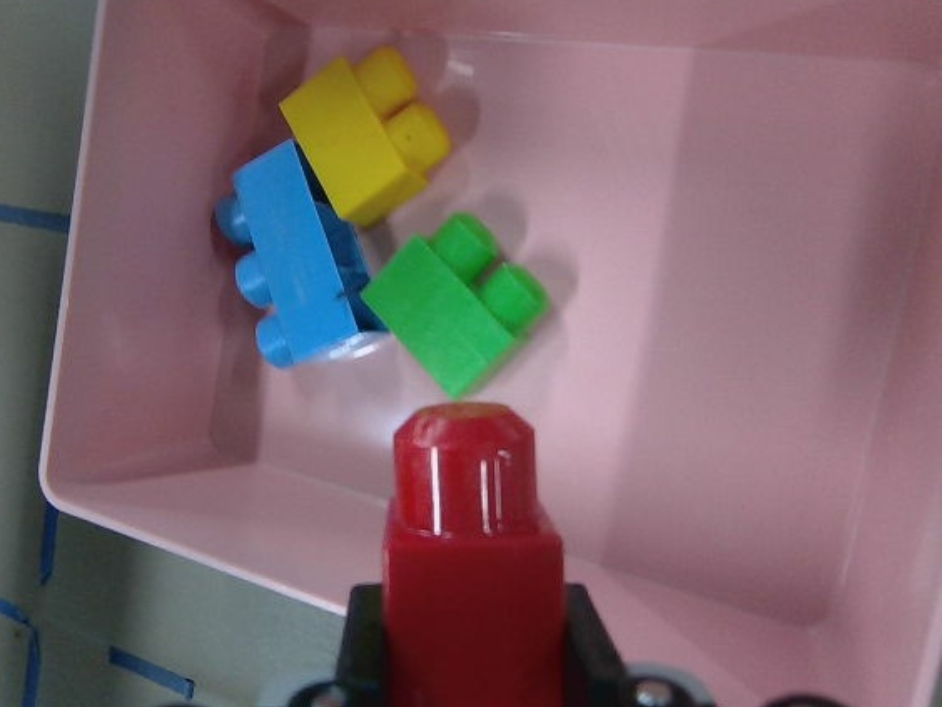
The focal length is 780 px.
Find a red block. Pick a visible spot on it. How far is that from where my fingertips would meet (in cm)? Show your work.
Where the fingertips would meet: pixel (468, 630), depth ≈ 16.0 cm
Red block: pixel (471, 605), depth ≈ 13.1 cm
Forward = object depth - fingertip depth = 13.1 - 16.0 = -2.9 cm
Right of the fingertips ≈ -0.2 cm
Down from the fingertips ≈ -1.5 cm
Total distance = √(forward² + right² + down²) = √((-2.9)² + (-0.2)² + (-1.5)²) = 3.3 cm
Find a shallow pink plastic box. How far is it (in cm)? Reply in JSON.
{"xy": [698, 134], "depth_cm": 32.0}
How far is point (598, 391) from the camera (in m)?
0.34
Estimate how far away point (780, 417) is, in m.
0.31
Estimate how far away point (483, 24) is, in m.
0.34
